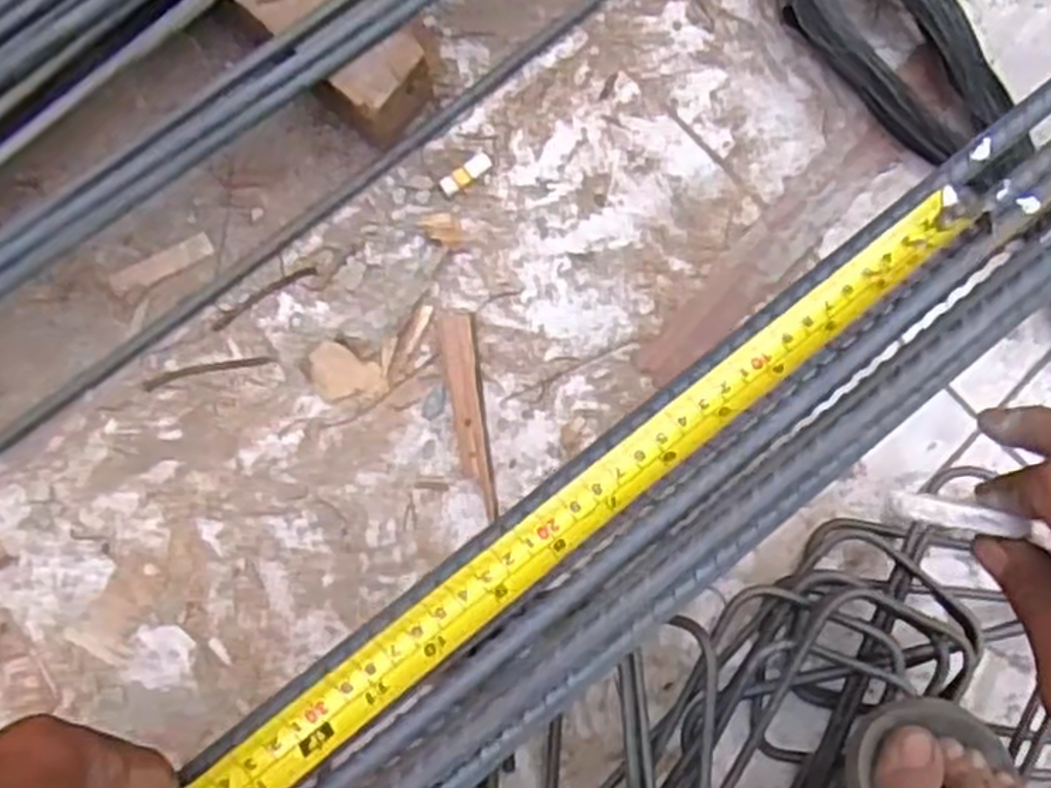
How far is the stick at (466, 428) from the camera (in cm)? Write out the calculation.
Edges: (458, 310), (486, 516)
True size ≈ 11.7 cm
Size in pixels = √((486 - 458)² + (516 - 310)²) = 208 px
Focal length ≈ 990 px
Distance from the camera = focal length · true size / size in pixels = 990 · 11.7 / 208 = 55.7 cm
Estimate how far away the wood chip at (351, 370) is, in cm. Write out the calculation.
Edges: (306, 371), (385, 371)
True size ≈ 4.4 cm
Size in pixels = 385 - 306 = 79 px
Distance from the camera = focal length · true size / size in pixels = 990 · 4.4 / 79 = 55.1 cm
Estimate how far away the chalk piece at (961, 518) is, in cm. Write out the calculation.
Edges: (890, 503), (1033, 528)
True size ≈ 4.9 cm
Size in pixels = √((1033 - 890)² + (528 - 503)²) = 145 px
Distance from the camera = focal length · true size / size in pixels = 990 · 4.9 / 145 = 33.5 cm
